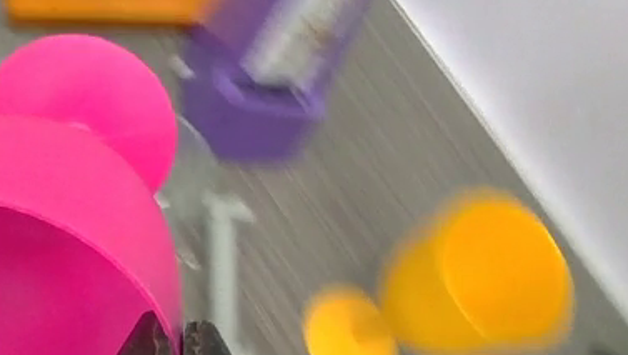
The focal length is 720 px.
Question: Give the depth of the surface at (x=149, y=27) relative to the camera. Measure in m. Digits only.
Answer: 0.568

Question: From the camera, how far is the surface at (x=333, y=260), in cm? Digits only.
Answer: 55.7

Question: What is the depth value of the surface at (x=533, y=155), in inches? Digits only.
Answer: 27.6

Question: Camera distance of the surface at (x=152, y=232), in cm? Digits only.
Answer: 13.7

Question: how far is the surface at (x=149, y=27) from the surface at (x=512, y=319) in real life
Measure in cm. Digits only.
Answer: 34.4

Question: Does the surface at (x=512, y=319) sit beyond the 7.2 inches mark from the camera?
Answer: Yes

